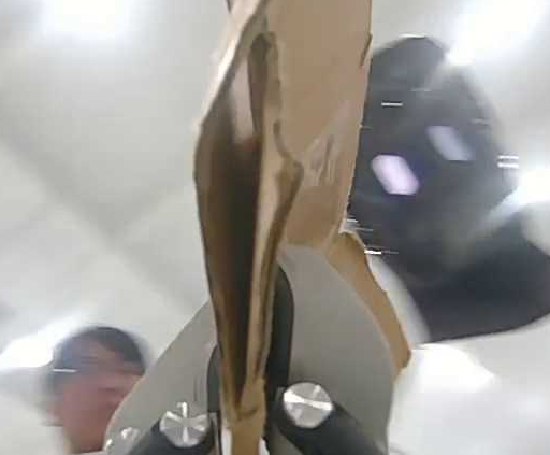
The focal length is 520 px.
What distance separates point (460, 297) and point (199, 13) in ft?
10.564

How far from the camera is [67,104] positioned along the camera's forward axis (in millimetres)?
3474

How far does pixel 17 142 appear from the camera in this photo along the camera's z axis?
3.529 m

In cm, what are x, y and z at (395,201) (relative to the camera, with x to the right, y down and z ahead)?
(10.7, -2.1, 45.4)

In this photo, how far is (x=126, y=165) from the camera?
3.723 m

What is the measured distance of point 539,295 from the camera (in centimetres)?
40.3

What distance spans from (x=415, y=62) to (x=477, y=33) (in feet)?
13.393

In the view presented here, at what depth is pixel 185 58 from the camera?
134.82 inches

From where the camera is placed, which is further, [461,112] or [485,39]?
[485,39]

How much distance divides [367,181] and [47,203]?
373.4cm

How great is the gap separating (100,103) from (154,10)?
698 mm

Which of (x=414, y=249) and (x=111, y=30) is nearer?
(x=414, y=249)

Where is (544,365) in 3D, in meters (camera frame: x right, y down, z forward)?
(0.161, 0.081, 0.310)

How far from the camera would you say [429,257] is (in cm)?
45.1

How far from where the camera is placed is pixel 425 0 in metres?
3.894

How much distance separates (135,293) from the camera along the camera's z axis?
4.256m
